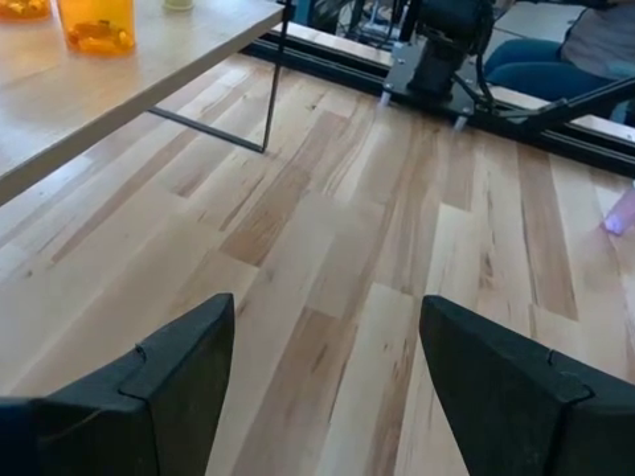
If I wanted my jaws lined up with the orange bottle at (98,20), how far would I slide sideways in millimeters?

left 122 millimetres

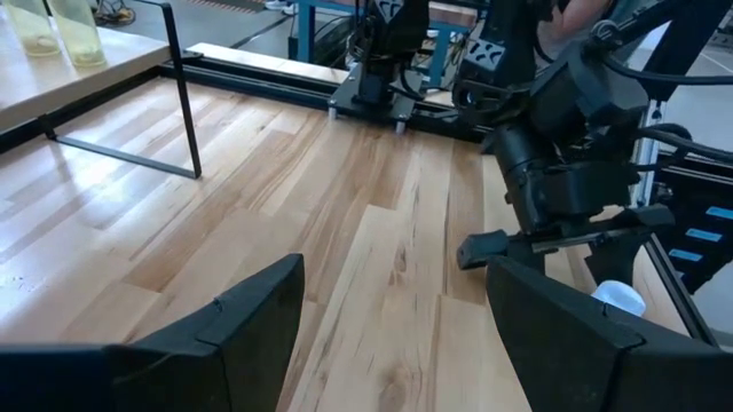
If I wanted my jaws lined up with the bottle at (75,23), how far would I slide sideways in millimeters?

left 221 millimetres

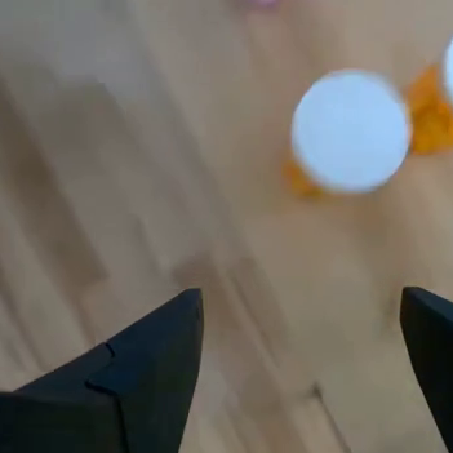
If I wanted my jaws lined up with the white cap at (351,120), how far would I slide sideways in millimeters?

right 21 millimetres

